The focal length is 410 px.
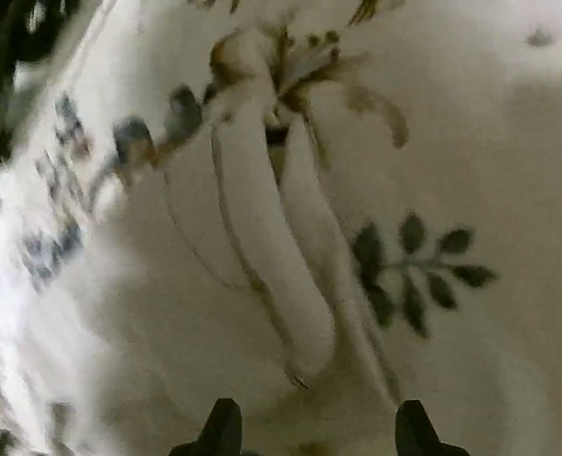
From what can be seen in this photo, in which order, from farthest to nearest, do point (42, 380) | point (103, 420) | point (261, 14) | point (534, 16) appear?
point (42, 380) > point (103, 420) > point (261, 14) > point (534, 16)

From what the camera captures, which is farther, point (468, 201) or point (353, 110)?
point (353, 110)

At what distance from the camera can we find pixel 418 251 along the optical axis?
6.53 inches

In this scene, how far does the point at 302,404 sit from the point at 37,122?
1.410 ft

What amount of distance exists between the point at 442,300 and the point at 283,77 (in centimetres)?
14.1

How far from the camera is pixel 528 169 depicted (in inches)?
5.52

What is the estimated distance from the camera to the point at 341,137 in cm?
19.1

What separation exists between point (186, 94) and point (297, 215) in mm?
130

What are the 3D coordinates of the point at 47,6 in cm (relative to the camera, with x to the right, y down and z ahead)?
(-24.3, -24.1, 33.3)

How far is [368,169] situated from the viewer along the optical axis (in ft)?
0.596

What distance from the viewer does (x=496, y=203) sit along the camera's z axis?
0.486 feet

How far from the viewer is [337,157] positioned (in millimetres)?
191

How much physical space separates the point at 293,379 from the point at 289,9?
0.666 feet

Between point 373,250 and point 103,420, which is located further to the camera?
point 103,420

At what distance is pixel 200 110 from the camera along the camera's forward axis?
0.251 meters

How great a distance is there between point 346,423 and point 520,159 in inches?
5.32

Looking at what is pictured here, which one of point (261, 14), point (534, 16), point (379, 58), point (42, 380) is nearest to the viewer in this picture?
point (534, 16)

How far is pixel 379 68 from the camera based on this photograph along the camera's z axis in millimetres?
183

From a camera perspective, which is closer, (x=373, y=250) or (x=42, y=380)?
(x=373, y=250)

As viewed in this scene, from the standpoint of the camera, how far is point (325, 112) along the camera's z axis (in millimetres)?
198

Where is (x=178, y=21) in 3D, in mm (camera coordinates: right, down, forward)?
(-78, -158, 277)

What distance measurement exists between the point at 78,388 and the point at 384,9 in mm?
358

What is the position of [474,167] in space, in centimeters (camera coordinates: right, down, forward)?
(7.8, -2.7, 15.4)
